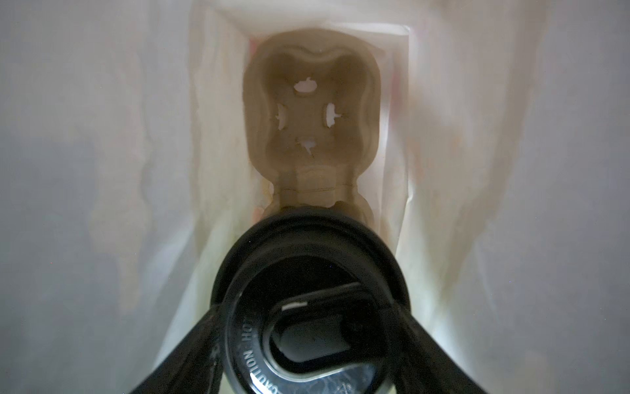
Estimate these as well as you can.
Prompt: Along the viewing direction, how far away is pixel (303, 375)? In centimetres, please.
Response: 7.7

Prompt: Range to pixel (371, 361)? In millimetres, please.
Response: 78

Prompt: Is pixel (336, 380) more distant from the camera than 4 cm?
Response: yes

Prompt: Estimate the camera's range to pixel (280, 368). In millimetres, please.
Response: 78

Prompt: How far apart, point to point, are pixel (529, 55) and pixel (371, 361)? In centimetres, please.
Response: 23.6

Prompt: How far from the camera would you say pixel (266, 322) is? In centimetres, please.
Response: 7.7

